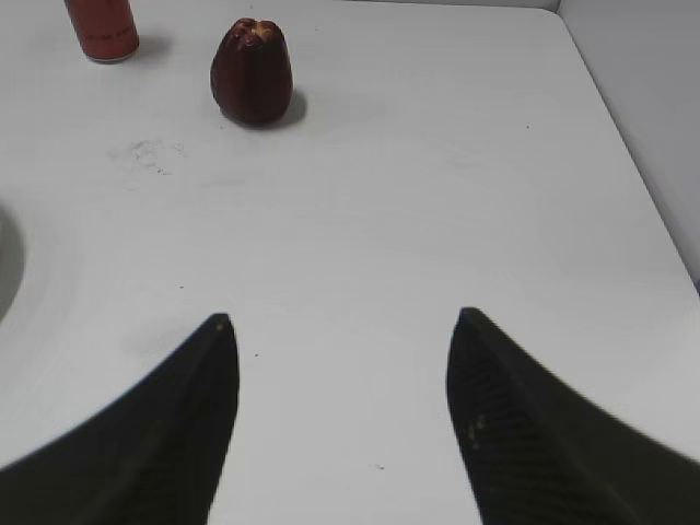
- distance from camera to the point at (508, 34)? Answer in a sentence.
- It's about 615 millimetres away.
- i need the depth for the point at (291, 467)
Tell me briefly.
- 315 millimetres.
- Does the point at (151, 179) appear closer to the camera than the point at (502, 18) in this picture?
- Yes.
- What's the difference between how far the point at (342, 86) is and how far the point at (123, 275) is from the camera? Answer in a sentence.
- The gap is 149 millimetres.
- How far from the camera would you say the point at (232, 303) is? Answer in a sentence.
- The camera is 382 millimetres from the point at (232, 303).
